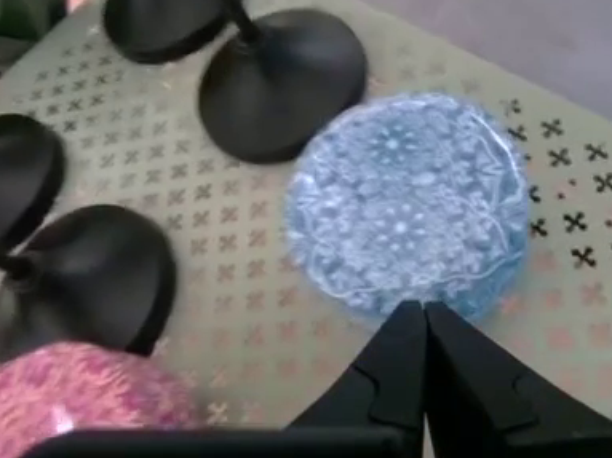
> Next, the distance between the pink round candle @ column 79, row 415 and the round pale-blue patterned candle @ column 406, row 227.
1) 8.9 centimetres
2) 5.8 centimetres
1
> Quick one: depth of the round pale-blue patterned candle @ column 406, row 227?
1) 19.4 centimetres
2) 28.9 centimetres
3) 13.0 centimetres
3
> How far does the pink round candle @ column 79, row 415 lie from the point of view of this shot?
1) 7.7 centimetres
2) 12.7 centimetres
2
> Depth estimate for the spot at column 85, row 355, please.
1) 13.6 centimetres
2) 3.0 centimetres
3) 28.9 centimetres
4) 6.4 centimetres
1
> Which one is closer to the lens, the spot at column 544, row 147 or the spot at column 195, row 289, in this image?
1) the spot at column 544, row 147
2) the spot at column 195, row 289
1
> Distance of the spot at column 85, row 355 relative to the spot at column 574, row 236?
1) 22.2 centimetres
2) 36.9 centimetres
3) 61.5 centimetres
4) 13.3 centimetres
4
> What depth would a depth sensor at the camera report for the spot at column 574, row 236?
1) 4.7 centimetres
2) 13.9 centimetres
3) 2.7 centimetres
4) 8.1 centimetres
2
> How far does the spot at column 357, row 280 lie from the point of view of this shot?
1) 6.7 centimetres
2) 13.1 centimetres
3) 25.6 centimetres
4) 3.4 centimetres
2
